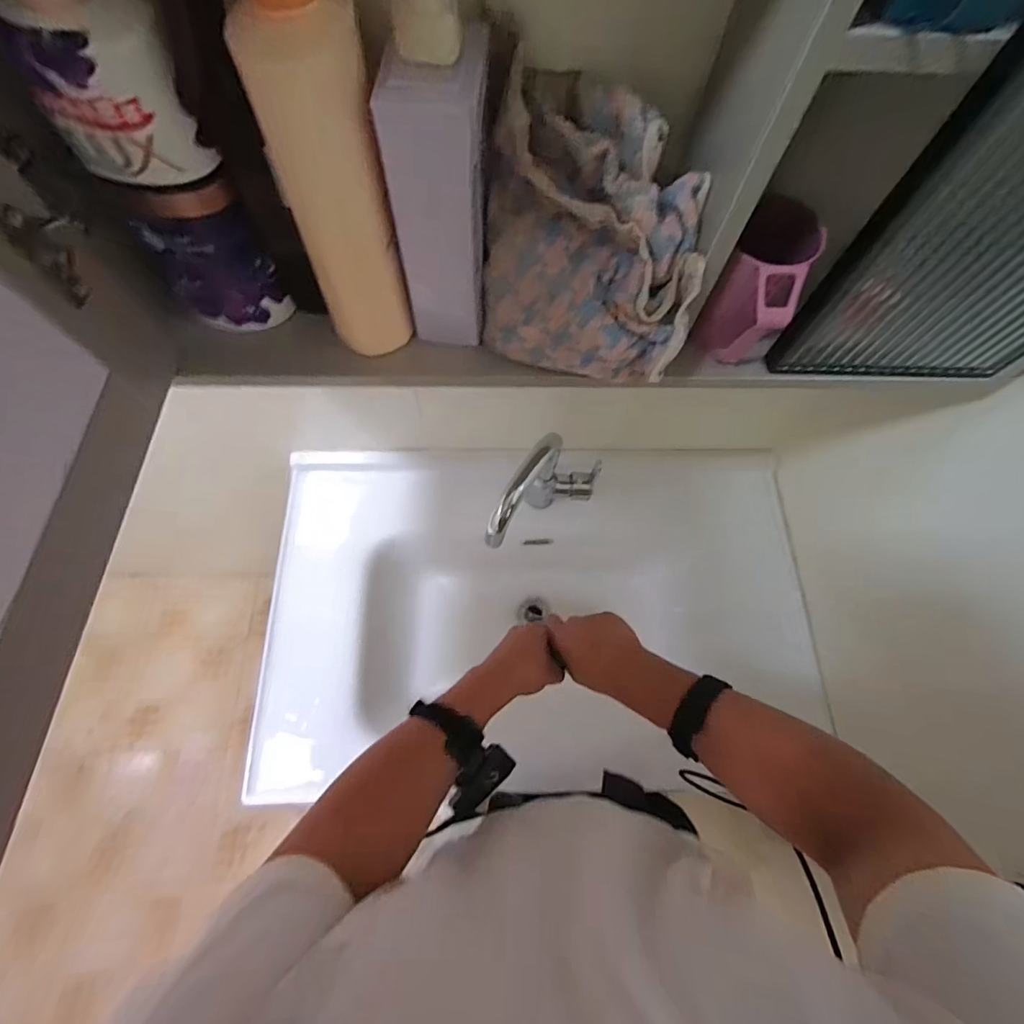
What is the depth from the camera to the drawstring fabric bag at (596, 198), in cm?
36.1
